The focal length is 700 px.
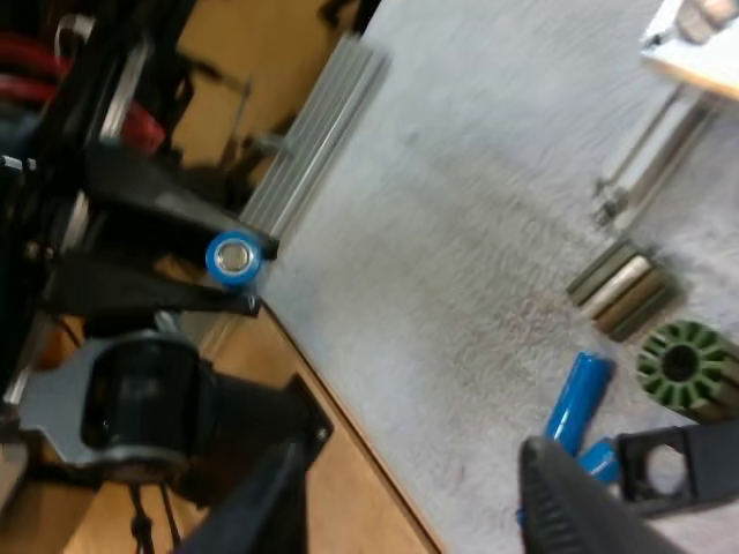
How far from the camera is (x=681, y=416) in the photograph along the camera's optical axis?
1.111ft

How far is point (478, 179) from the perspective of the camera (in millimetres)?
502

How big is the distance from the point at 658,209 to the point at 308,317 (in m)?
0.310

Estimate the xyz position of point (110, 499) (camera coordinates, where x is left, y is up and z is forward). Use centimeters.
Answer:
(28.9, -22.7, 76.3)

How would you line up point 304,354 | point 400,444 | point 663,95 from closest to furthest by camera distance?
1. point 663,95
2. point 400,444
3. point 304,354

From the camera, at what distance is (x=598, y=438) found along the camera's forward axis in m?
0.367

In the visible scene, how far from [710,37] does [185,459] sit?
1.264 ft

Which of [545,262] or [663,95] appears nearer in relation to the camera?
[663,95]

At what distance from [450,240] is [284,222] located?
0.745 ft

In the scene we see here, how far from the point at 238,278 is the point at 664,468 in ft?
0.729

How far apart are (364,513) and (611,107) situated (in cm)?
30.5

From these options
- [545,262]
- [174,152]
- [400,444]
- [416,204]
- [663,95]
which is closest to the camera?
[663,95]

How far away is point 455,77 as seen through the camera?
0.562 metres

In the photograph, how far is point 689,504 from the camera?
307 mm

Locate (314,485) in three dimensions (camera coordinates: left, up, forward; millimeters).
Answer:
(47, -146, 521)

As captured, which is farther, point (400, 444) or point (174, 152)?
point (174, 152)

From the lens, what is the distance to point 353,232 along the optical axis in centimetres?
59.4

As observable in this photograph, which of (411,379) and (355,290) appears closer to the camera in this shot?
(411,379)

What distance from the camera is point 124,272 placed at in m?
0.256

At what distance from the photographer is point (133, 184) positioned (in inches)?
10.17

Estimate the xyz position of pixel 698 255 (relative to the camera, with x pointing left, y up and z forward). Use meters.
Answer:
(-0.163, 0.017, 0.360)

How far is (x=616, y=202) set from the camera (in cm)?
39.1

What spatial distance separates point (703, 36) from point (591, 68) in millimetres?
125
